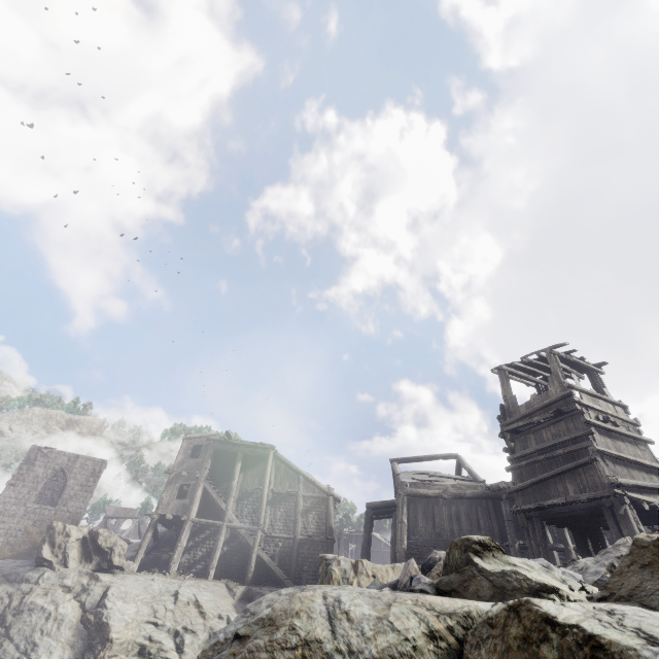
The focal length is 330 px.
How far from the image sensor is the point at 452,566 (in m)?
4.35

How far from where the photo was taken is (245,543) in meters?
23.4

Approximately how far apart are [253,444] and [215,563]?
7643 millimetres

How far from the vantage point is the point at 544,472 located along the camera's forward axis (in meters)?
12.1

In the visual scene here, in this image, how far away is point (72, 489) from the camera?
1126 inches

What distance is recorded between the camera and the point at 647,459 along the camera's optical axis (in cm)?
1165

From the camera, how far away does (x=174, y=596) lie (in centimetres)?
1652

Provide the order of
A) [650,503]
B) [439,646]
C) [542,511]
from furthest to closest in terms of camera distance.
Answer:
1. [542,511]
2. [650,503]
3. [439,646]

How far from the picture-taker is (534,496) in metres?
12.1

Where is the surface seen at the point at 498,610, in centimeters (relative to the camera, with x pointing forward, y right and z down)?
(232, 119, 197)

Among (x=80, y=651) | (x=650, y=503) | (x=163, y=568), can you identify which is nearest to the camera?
(x=650, y=503)

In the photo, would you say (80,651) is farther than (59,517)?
No

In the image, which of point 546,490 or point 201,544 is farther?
point 201,544

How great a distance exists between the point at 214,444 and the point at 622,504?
77.5 ft

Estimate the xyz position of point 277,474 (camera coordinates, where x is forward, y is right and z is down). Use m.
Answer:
(26.61, -4.20, 11.68)

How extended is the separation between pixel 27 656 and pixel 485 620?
20125mm

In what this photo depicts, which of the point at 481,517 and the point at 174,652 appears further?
the point at 481,517

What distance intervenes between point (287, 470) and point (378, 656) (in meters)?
26.4

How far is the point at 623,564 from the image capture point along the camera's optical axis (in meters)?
3.02

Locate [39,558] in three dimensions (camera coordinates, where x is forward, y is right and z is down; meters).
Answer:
(16.41, -14.43, 11.41)

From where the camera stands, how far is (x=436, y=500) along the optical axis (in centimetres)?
1919

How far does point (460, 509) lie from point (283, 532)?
1291cm

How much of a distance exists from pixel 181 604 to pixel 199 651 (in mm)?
2171
